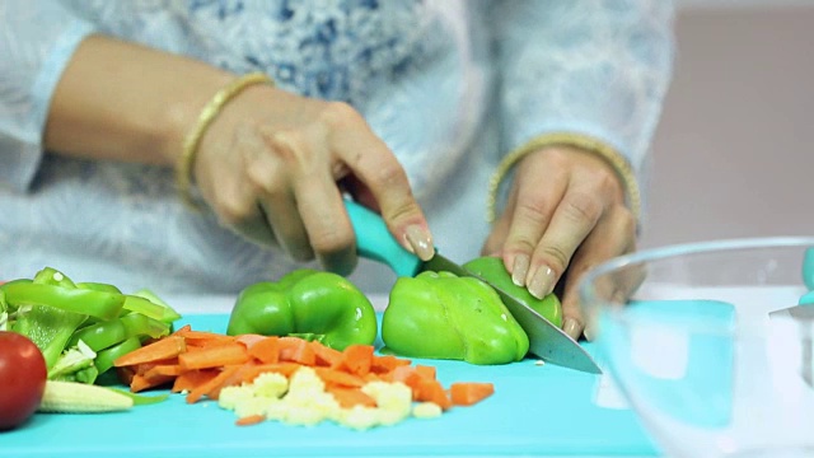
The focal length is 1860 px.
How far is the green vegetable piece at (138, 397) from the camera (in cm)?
89.0
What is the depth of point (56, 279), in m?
0.94
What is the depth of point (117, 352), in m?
0.93
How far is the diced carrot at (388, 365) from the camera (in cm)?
91.8
